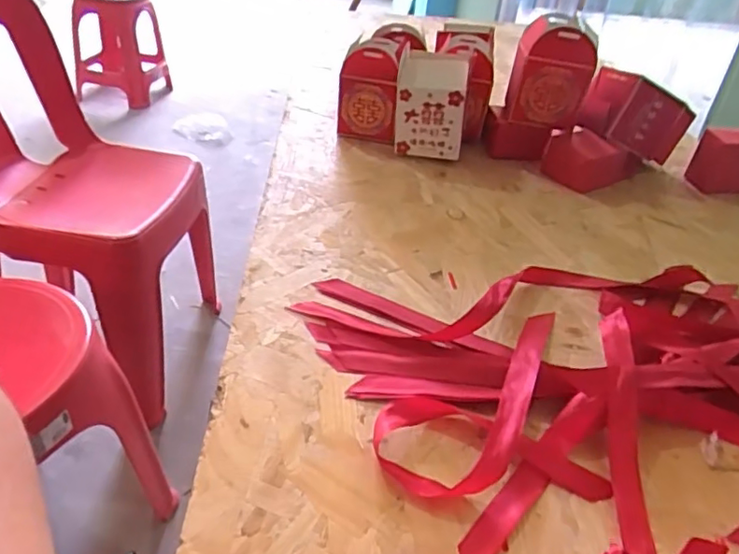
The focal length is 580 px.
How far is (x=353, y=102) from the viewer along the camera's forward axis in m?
0.733

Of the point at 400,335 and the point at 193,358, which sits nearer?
the point at 400,335

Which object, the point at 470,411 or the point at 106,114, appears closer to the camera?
the point at 470,411

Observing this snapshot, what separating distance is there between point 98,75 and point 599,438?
2.629 meters

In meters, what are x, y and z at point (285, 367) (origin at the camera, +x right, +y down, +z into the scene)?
(-0.062, 0.066, 0.426)

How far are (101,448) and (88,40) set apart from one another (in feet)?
6.558

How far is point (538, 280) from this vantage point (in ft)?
1.743

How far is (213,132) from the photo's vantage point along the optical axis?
7.646 ft

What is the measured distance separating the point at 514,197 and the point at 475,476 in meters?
0.401

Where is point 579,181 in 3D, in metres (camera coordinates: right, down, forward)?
(0.242, -0.110, 0.681)

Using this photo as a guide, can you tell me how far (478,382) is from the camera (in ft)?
1.389

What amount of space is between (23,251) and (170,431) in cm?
47.8

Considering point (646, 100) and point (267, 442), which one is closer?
point (267, 442)

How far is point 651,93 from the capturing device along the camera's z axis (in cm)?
70.3

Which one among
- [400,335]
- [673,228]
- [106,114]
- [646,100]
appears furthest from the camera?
[106,114]

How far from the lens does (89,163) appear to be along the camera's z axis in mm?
1196

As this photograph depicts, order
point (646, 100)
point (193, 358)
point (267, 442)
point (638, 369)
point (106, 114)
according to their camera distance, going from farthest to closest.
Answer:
point (106, 114)
point (193, 358)
point (646, 100)
point (638, 369)
point (267, 442)

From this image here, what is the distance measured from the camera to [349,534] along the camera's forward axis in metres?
0.328

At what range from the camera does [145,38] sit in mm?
2398

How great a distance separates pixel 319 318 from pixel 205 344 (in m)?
1.021

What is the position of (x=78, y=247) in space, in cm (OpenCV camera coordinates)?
(-50.0, -5.1, 98.2)

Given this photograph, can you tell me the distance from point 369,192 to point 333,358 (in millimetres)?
267

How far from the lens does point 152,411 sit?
3.880ft
